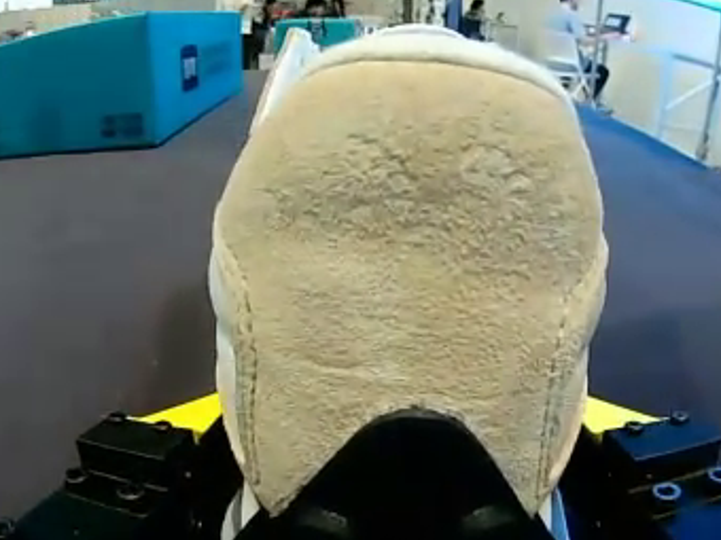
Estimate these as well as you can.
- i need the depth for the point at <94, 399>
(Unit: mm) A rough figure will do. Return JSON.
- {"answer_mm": 145}
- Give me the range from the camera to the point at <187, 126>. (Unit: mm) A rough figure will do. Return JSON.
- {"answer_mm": 487}
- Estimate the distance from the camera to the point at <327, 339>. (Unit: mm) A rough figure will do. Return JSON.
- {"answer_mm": 72}
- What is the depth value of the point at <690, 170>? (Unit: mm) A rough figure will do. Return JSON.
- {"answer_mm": 406}
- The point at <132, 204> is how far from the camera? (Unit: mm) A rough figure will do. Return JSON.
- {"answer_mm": 295}
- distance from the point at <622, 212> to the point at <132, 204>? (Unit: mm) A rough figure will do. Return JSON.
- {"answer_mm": 365}
